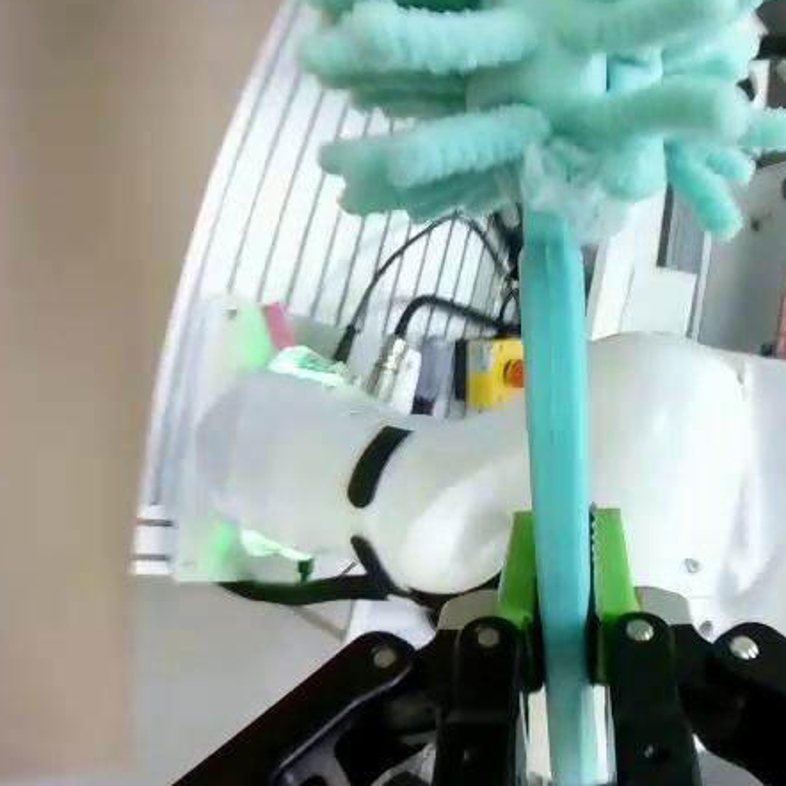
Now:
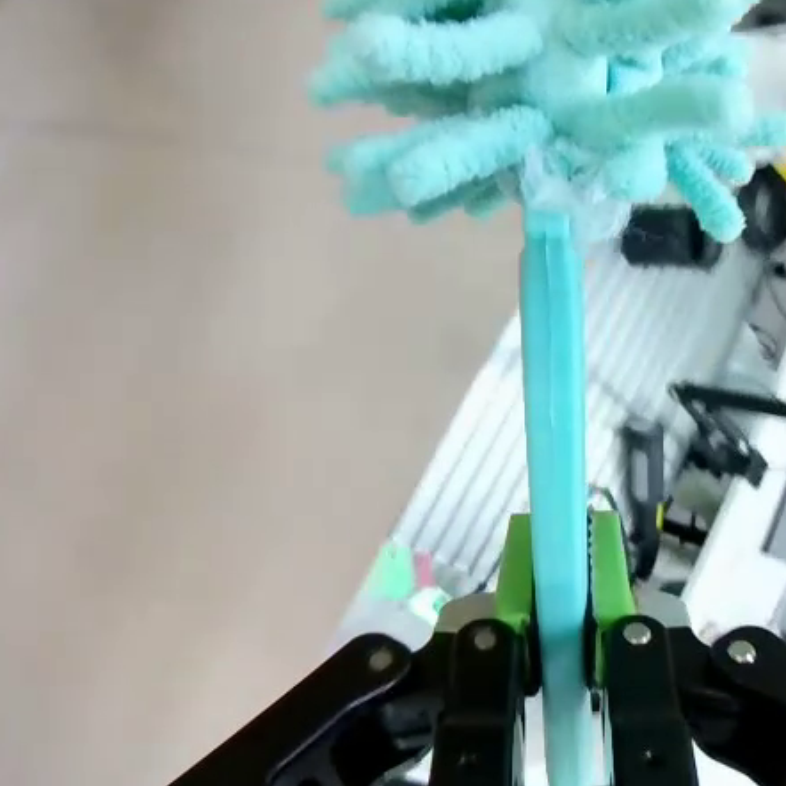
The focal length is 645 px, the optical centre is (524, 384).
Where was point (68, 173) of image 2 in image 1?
out of view
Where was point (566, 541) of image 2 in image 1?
moved
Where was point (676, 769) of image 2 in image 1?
on the gripper
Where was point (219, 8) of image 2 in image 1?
out of view
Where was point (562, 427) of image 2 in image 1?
moved
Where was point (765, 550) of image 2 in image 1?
[662, 267]
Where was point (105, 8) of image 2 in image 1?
out of view
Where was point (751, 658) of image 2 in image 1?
on the gripper
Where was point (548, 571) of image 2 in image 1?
moved
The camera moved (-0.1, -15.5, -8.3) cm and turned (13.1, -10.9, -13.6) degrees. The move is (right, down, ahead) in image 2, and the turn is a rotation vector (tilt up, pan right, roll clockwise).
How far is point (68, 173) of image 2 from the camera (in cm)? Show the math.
In image 1: out of view, so can't triangulate
Depth by eye ~ 26.9 cm
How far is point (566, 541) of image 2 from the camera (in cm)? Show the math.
In image 1: it moved, so can't triangulate
Depth by eye ~ 11.2 cm
